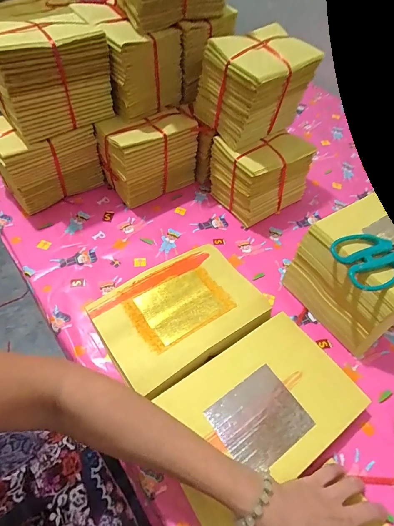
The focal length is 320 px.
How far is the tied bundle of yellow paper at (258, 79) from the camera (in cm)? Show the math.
Opposite edges: (278, 23), (222, 139)
Physical span: about 22.7 cm
Span in the image = sqrt((278 - 222)^2 + (139 - 23)^2) = 129 px
Distance = focal length * physical span / span in the image = 320 * 22.7 / 129 = 56.3 cm
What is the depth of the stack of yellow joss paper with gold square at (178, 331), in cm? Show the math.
Opposite edges: (111, 360), (240, 273)
Physical span: about 23.4 cm
Span in the image = sqrt((240 - 111)^2 + (360 - 273)^2) = 156 px
Distance = focal length * physical span / span in the image = 320 * 23.4 / 156 = 48.0 cm
